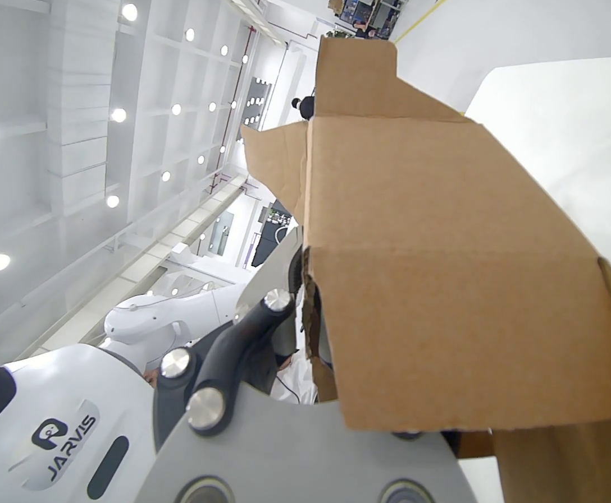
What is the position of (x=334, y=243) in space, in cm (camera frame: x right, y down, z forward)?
(0.7, -0.2, 6.5)

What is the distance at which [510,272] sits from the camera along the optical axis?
0.196 ft

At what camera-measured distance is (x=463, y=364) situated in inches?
2.11

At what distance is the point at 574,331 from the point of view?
5.4 cm

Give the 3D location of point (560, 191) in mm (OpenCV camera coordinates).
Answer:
(296, -68, 273)

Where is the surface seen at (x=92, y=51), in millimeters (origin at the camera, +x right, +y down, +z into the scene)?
(-3056, -2820, 3437)

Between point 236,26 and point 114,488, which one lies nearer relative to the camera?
point 114,488

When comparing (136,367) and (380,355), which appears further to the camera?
(136,367)

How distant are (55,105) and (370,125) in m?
5.19

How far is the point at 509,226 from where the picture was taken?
6.7cm

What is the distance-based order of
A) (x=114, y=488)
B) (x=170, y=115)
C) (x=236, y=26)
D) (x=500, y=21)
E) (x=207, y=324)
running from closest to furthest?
(x=114, y=488) → (x=207, y=324) → (x=500, y=21) → (x=170, y=115) → (x=236, y=26)

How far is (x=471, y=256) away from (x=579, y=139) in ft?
1.19

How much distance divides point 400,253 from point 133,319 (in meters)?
0.58

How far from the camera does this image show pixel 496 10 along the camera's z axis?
4.818 feet

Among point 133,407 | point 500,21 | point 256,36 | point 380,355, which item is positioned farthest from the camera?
point 256,36

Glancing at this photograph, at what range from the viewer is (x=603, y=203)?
22.4 cm

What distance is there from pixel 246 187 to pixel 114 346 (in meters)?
6.71

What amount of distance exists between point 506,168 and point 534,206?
0.02 m

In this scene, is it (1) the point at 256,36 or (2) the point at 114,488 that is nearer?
(2) the point at 114,488

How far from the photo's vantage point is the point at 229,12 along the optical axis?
17.079 ft

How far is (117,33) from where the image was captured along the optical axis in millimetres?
3642

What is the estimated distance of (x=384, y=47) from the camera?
0.11 m

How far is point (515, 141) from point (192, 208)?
7.17 metres
